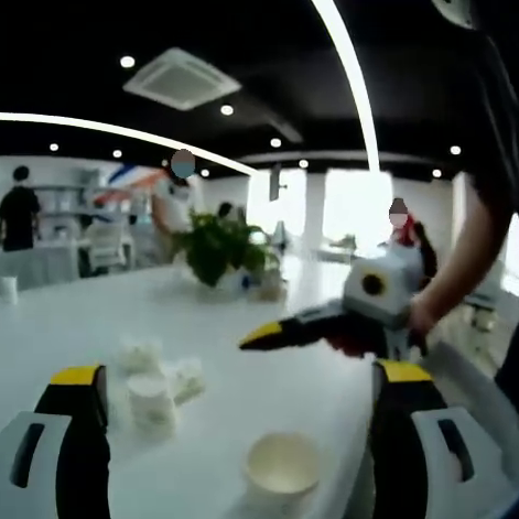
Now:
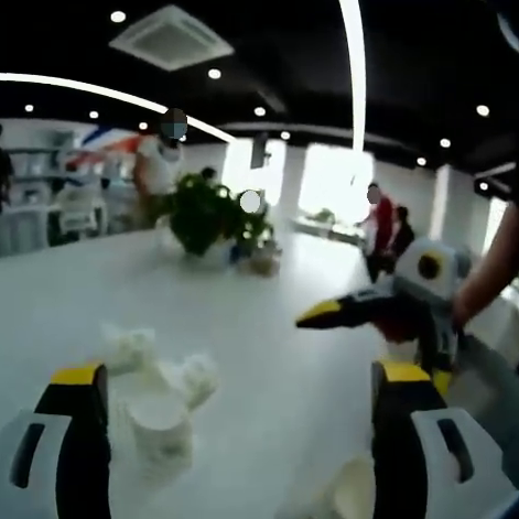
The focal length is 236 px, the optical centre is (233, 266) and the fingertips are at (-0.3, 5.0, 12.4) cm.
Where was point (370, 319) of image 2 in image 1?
[323, 337]
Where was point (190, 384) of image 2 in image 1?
[180, 378]
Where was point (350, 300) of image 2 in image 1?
[294, 321]
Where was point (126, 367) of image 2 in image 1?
[135, 369]
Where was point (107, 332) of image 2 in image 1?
[123, 346]
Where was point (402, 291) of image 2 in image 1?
[350, 309]
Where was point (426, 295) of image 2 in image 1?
[374, 311]
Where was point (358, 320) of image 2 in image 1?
[308, 339]
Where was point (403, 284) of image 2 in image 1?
[350, 303]
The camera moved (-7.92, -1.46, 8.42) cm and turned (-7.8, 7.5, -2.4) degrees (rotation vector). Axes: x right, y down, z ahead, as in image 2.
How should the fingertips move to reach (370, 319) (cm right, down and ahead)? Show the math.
In image 1: (323, 337)
Lens distortion: too large to triangulate
Depth by eye: about 21.5 cm
Right of the camera: about 14.6 cm
Down from the camera: about 5.6 cm
Offset = (right, down, depth) - fingertips = (14.6, 5.6, 21.5) - (-0.3, 5.0, 12.4) = (14.9, 0.6, 9.1) cm
Would the fingertips close on that exact spot? no
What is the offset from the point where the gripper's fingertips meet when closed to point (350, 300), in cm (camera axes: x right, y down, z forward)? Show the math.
In image 1: (294, 321)
Lens distortion: too large to triangulate
Depth by eye: about 21.8 cm
Right of the camera: about 12.0 cm
Down from the camera: about 3.4 cm
Offset = (right, down, depth) - fingertips = (12.0, 3.4, 21.8) - (-0.3, 5.0, 12.4) = (12.3, -1.6, 9.4) cm
Would the fingertips close on that exact spot? no
